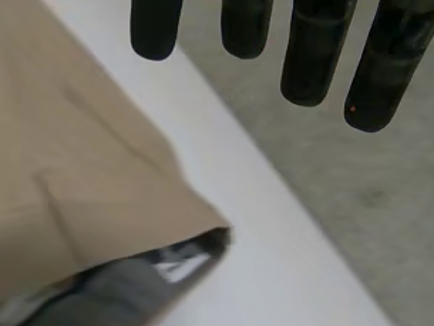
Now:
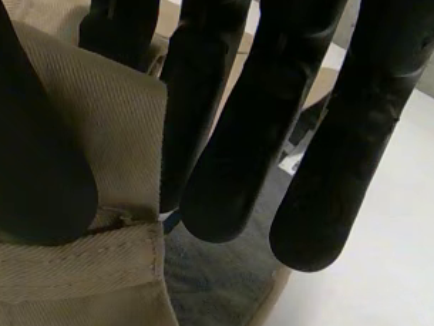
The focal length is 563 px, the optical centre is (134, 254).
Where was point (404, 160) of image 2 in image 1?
[269, 309]
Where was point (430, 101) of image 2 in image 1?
[329, 251]
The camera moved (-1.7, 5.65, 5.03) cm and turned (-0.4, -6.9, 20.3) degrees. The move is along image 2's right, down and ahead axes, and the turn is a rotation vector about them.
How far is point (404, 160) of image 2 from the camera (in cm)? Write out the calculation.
Same point in image 1: (269, 309)
Lens distortion: small
Without the rotation = (269, 309) rotated by (0.4, 6.9, -20.3) degrees = (352, 243)
Shift in y = 243 − 160 = 83 px
Pixels from centre = 243 − 254 = -11 px
Depth = (focal length × move down − pixels from centre × move ahead) / shift = (563 × 5.65 − (-11) × 5.03) / 83 = (3180.95 − (-55.33)) / 83 = 3236.28 / 83 = 39.0 cm
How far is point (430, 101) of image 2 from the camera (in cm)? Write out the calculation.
Same point in image 1: (329, 251)
Lens distortion: small
Without the rotation = (329, 251) rotated by (0.4, 6.9, -20.3) degrees = (392, 164)
Shift in y = 164 − 101 = 63 px
Pixels from centre = 164 − 254 = -90 px
Depth = (focal length × move down − pixels from centre × move ahead) / shift = (563 × 5.65 − (-90) × 5.03) / 63 = (3180.95 − (-452.7)) / 63 = 3633.65 / 63 = 57.7 cm
